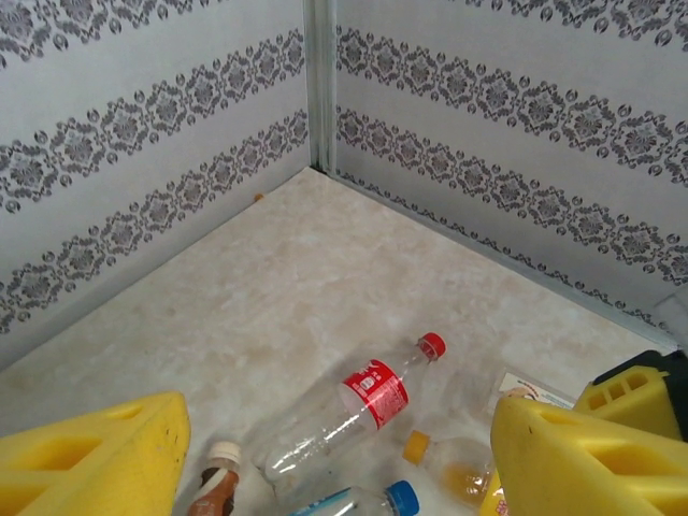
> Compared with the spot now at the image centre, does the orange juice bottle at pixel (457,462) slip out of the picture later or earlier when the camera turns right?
later
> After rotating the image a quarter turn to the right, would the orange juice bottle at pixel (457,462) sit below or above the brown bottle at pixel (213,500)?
below
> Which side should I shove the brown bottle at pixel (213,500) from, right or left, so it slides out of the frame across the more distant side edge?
left
